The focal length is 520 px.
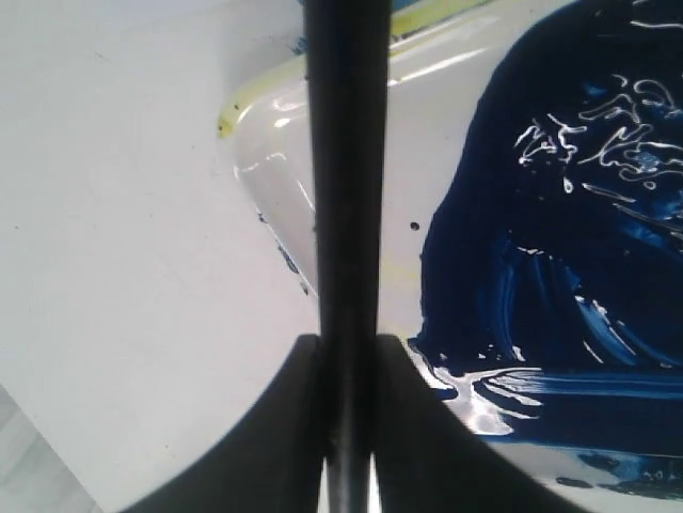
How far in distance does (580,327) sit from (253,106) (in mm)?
124

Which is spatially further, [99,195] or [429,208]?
[99,195]

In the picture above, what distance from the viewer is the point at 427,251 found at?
177 mm

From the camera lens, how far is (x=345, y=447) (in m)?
0.109

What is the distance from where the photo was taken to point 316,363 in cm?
10.0

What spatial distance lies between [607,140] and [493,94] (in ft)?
0.097

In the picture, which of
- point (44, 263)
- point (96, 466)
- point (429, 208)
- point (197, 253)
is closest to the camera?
point (429, 208)

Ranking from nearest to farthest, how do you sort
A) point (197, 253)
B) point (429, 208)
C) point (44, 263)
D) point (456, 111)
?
point (456, 111), point (429, 208), point (197, 253), point (44, 263)

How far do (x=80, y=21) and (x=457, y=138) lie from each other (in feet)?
0.430

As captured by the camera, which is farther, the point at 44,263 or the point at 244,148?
the point at 44,263

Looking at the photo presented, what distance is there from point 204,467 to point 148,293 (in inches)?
8.75

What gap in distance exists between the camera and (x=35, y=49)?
194 mm

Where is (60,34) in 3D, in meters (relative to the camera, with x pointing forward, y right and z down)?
(0.185, -0.098, -0.069)

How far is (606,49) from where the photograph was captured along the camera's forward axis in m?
0.118

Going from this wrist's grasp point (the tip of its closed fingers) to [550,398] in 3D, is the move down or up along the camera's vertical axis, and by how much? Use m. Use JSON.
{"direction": "down", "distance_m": 0.030}

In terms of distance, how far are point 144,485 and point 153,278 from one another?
36.7 centimetres

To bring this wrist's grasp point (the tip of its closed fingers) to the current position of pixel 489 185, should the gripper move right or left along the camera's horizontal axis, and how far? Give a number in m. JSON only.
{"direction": "right", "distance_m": 0.041}

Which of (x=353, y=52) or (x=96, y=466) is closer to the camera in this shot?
(x=353, y=52)

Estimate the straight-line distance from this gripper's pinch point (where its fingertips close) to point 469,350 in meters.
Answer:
0.095

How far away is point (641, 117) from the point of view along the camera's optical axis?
12.3 cm

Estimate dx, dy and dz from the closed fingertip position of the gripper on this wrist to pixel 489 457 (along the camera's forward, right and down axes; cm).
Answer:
(-4.9, 1.8, -0.2)

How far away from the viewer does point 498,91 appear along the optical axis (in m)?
0.133

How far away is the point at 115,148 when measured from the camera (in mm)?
211

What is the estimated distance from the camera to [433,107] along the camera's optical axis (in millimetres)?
143

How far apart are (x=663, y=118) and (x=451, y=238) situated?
0.067 m

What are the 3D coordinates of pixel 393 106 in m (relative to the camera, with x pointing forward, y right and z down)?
(0.148, 0.015, -0.035)

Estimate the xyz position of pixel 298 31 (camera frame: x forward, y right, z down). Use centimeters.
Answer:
(14.7, -1.2, -5.6)
